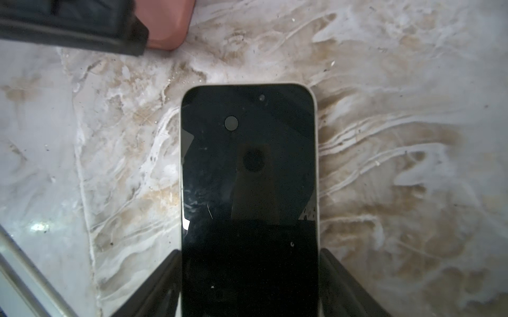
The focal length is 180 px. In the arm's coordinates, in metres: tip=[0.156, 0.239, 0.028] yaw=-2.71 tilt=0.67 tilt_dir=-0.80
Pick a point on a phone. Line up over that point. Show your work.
Phone: at (249, 172)
Spot straight below the gripper: (248, 258)
Gap right in the image ≈ 0.004 m
Gap up in the image ≈ 0.042 m
Image right, in the arm's axes = (cos(yaw), sin(yaw)) = (cos(-2.71), sin(-2.71)) = (-0.908, -0.418)
Image up, in the arm's axes = (-sin(yaw), cos(yaw)) = (0.418, -0.908)
Move = gap right · image right + gap up · image up = 0.004 · (-0.908, -0.418) + 0.042 · (0.418, -0.908) = (0.014, -0.040) m
New position = tip + move = (0.156, 0.239) + (0.014, -0.040) = (0.170, 0.199) m
Length of the move = √(0.014² + (-0.040)²) = 0.042 m
Lined up before moving (within 0.02 m)? 0.042 ≥ 0.02, so no
